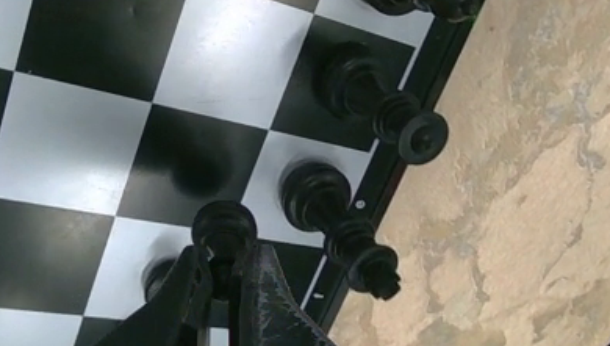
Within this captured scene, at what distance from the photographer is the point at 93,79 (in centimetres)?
15.0

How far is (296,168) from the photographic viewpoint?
0.18 meters

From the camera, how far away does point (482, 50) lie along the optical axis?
0.21m

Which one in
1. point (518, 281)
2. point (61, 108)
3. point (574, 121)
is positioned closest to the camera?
point (61, 108)

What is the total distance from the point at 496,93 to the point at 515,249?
68 mm

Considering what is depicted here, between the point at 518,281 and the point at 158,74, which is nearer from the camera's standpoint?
the point at 158,74

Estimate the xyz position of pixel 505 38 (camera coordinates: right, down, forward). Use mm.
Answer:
(61, -41, 208)

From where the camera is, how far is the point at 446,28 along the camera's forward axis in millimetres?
179

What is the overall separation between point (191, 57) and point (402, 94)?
0.05 m

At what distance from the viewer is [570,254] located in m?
0.27

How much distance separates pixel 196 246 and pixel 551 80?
0.14m

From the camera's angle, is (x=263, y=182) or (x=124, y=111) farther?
(x=263, y=182)

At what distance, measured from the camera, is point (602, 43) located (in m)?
0.22

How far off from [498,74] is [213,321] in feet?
0.48

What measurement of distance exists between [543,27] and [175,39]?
0.12 meters

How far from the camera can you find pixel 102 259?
0.566 ft

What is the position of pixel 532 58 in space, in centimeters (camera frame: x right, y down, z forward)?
(7.2, -3.6, 21.6)

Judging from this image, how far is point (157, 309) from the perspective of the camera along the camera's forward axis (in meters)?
0.10

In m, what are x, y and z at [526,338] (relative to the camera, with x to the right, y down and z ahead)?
(0.090, 0.068, 0.283)

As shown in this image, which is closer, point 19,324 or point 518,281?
point 19,324

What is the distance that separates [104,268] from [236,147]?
0.05 m

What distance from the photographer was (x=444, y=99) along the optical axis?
21.0 centimetres

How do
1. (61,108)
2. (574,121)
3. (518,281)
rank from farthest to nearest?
(518,281) → (574,121) → (61,108)
